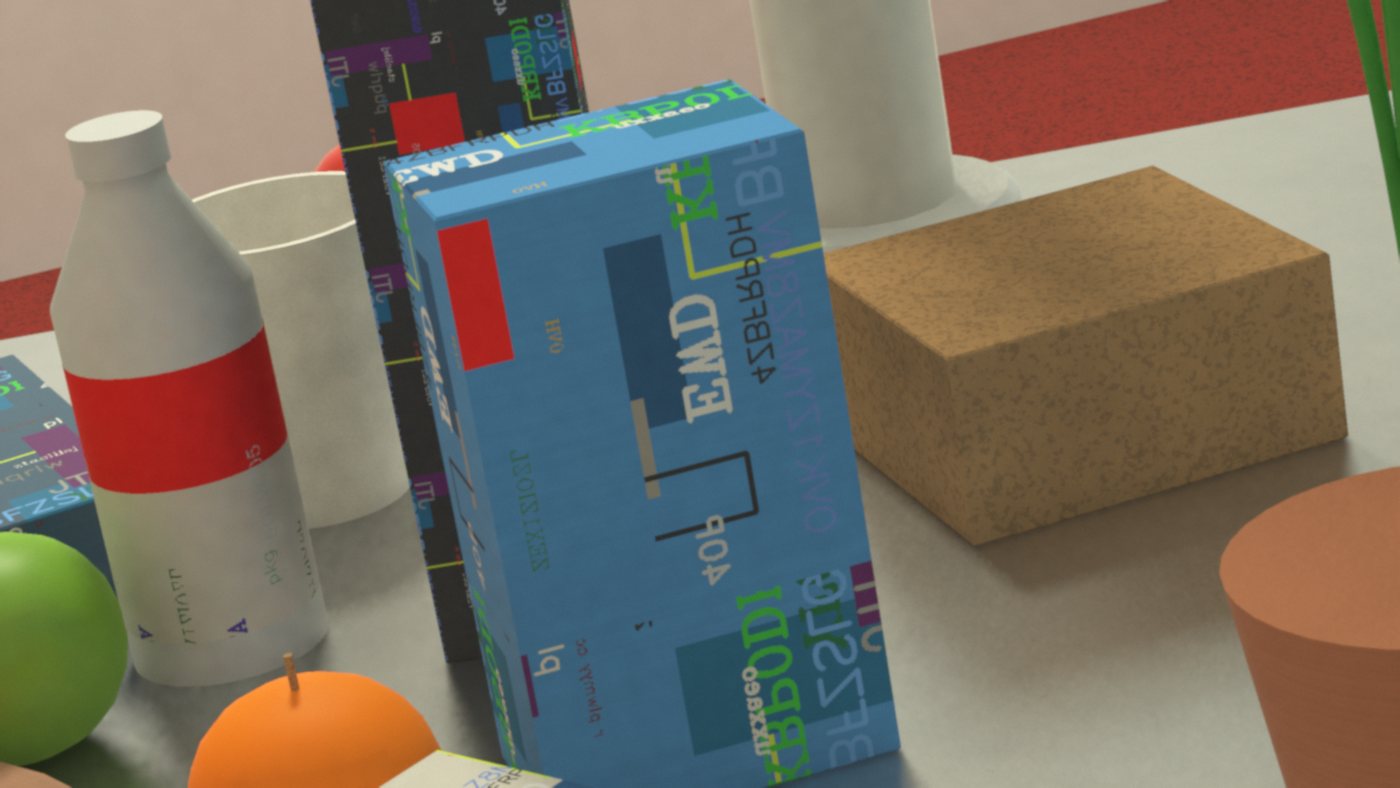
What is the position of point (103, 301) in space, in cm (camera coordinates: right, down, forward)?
(-18.2, -2.8, 108.2)

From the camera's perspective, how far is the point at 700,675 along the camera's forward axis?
3.202 feet

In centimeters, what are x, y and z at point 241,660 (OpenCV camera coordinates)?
(-14.5, 8.4, 112.0)

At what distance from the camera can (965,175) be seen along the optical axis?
1.38m

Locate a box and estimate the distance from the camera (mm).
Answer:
(649, 444), 951 mm

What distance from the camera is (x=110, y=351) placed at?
3.557 feet

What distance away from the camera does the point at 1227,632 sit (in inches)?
40.88

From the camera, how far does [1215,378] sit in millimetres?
1137

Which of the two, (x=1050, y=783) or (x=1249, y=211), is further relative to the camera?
(x=1249, y=211)

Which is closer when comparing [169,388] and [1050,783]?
[1050,783]

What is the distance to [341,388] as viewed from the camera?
1214mm

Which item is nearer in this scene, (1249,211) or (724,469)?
(724,469)

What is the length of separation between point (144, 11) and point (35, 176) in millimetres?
252

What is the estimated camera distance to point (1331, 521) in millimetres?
862

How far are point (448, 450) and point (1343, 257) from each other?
1.506 ft

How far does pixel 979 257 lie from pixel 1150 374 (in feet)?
0.29

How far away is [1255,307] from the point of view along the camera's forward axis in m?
1.14

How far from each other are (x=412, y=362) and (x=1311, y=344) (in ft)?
0.96
